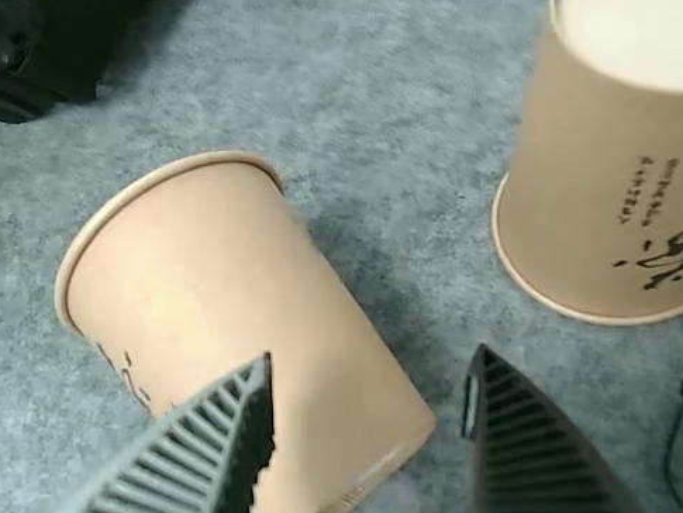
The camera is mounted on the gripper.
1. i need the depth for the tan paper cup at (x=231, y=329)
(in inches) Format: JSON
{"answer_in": 6.0}
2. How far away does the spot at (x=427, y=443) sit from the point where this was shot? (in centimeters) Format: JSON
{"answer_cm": 19.2}
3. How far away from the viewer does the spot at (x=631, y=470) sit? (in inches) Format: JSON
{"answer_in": 7.0}
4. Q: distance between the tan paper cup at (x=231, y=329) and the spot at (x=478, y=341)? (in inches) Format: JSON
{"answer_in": 3.5}
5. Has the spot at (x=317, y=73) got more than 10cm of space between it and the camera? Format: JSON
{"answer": true}
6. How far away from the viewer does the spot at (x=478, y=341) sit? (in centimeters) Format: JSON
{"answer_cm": 20.4}
